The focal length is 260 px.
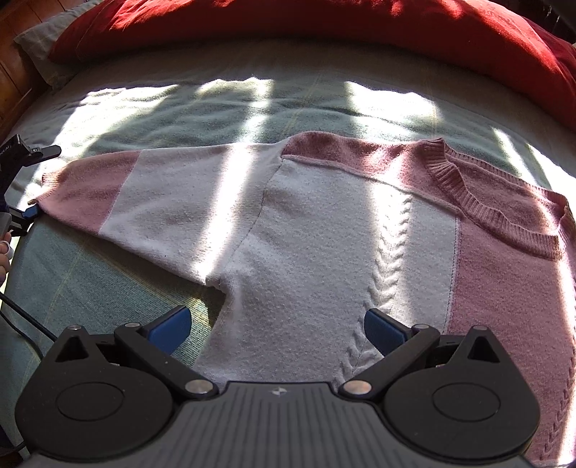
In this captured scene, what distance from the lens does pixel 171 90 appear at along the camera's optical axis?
0.359m

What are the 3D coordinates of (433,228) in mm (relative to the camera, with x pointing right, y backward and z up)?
(126, -193, 16)

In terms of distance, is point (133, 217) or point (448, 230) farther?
point (133, 217)

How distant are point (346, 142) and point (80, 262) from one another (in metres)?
0.300

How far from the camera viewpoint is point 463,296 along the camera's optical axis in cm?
16.3

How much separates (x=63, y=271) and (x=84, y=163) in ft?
0.555

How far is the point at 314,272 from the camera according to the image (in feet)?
0.616

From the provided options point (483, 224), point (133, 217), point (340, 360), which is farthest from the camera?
point (133, 217)

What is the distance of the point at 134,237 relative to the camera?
0.223 meters

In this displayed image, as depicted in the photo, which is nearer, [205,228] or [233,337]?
[233,337]

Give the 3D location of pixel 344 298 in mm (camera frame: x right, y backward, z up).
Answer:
(45, -177, -35)

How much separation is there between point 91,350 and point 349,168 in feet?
0.756

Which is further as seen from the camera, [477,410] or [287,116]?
[287,116]

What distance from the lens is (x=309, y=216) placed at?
8.21 inches

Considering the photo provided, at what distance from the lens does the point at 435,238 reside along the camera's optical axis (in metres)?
0.188

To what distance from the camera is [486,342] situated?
6.6cm

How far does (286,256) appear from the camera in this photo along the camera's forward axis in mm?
194

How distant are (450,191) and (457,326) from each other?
4.68 inches

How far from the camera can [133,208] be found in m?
0.244

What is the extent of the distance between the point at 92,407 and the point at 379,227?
0.205 m

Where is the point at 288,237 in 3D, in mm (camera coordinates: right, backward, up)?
(7, -201, 7)

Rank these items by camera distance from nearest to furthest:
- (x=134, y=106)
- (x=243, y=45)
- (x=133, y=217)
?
(x=133, y=217) → (x=134, y=106) → (x=243, y=45)

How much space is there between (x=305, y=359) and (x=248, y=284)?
2.49 inches
